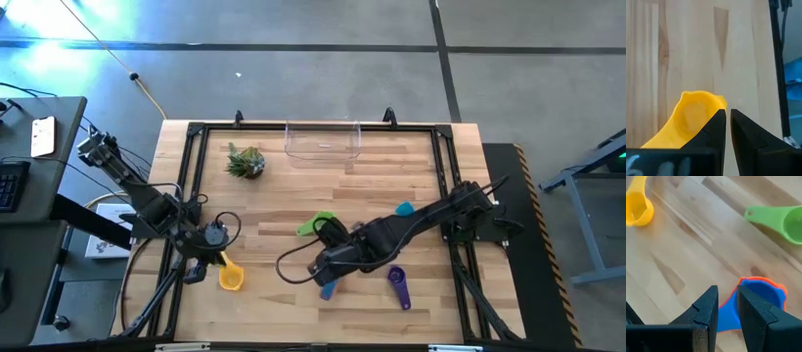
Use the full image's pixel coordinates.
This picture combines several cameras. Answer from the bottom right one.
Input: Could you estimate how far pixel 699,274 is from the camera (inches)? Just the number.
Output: 13.1
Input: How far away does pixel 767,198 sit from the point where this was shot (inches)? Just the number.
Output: 12.3
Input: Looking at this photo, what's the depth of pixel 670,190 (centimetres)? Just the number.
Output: 36.8
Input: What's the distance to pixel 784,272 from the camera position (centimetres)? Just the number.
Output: 29.4
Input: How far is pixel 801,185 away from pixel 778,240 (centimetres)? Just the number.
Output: 11.3
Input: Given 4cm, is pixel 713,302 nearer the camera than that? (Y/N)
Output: N
